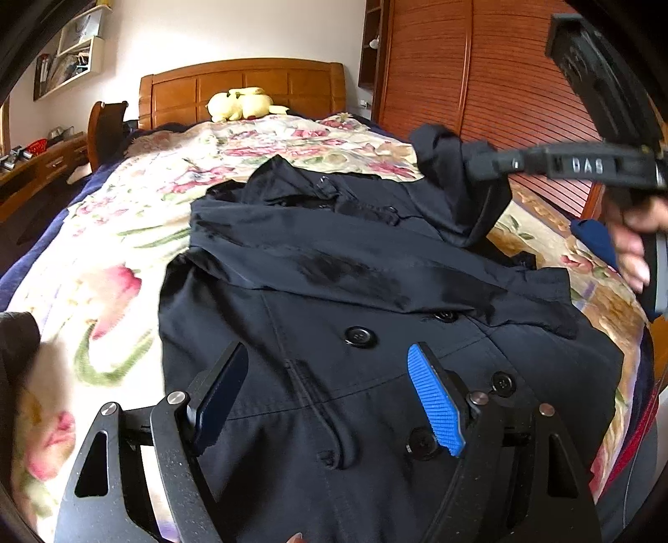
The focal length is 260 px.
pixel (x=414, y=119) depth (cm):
114.3
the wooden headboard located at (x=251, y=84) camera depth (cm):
126.4
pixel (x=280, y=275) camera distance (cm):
24.4
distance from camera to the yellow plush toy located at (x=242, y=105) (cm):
114.3
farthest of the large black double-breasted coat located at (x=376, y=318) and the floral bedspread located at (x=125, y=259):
floral bedspread
